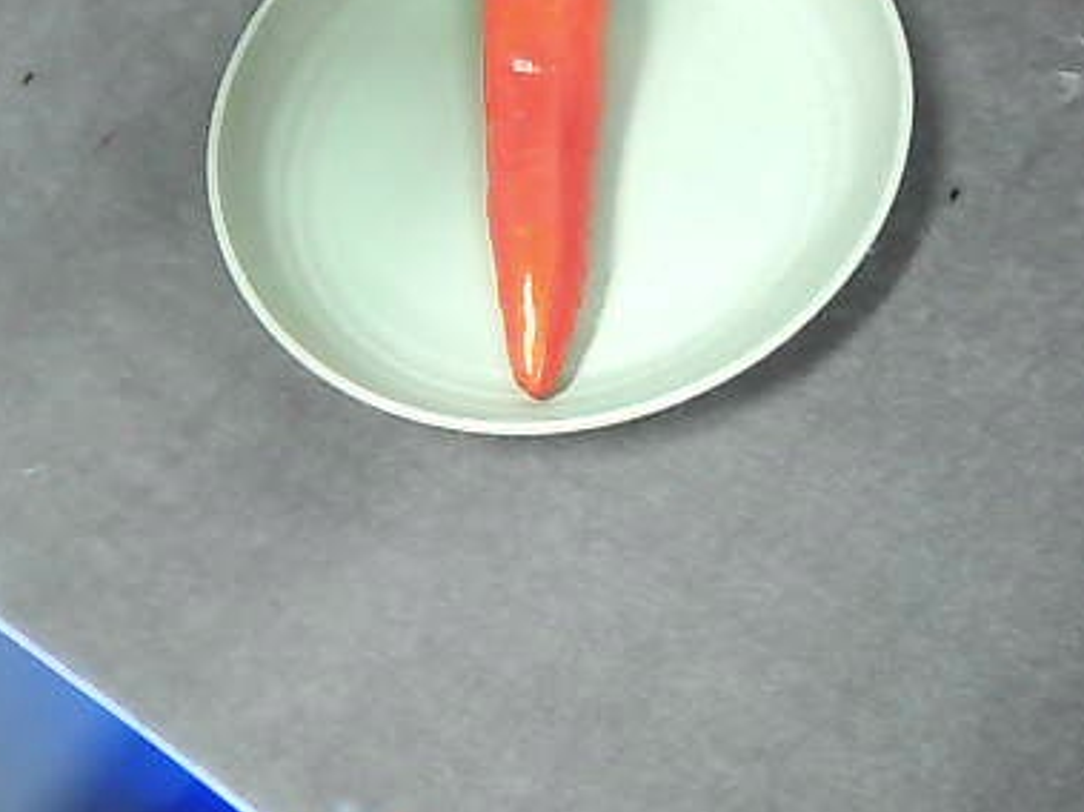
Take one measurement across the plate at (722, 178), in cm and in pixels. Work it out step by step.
Physical span: about 19.3 cm
Opposite edges: (207, 178), (899, 178)
Span in the image = 899 - 207 = 692 px
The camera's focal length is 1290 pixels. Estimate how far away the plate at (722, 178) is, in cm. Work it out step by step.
Depth = focal length * physical span / span in the image = 1290 * 19.3 / 692 = 36.0 cm
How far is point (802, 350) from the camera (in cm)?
35.7
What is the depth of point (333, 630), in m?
0.36
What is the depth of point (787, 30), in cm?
37.7
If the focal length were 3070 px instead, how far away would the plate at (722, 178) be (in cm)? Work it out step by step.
Depth = focal length * physical span / span in the image = 3070 * 19.3 / 692 = 85.6 cm
